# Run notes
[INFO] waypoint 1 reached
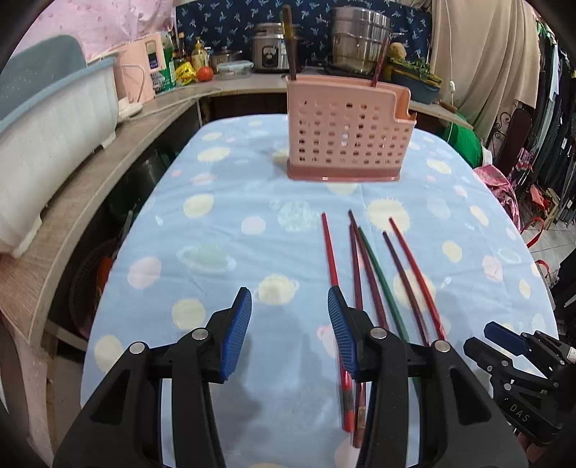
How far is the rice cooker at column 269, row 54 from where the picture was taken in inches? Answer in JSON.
{"result_in": 28}

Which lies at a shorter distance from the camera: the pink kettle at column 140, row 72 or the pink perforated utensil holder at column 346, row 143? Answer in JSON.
{"result": "pink perforated utensil holder"}

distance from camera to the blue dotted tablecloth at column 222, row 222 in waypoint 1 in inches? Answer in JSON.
{"result_in": 10}

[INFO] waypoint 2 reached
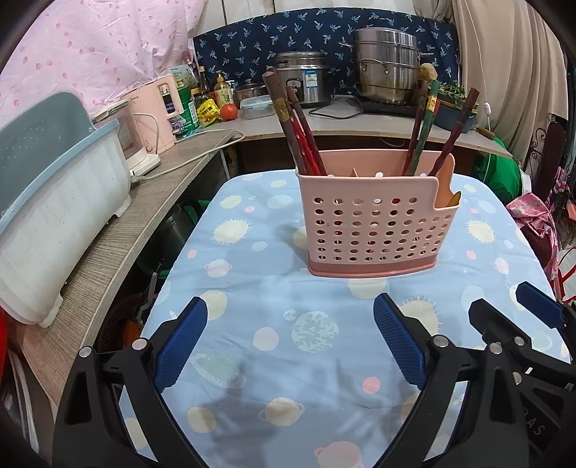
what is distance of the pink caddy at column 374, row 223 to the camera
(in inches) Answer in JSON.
{"result_in": 9}

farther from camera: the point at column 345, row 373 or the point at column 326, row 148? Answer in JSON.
{"result": "point at column 326, row 148"}

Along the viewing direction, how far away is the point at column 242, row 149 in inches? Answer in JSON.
{"result_in": 31}

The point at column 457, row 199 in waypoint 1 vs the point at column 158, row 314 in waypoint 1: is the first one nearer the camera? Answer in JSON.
{"result": false}

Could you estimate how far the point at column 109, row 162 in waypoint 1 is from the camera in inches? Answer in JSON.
{"result_in": 10}

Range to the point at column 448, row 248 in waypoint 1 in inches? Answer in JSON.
{"result_in": 9}

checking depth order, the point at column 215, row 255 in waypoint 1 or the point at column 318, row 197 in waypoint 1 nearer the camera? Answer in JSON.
{"result": "point at column 215, row 255 in waypoint 1"}

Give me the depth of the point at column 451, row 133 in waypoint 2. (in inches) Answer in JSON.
{"result_in": 6}

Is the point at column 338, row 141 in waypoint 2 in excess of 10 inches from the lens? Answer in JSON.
{"result": true}

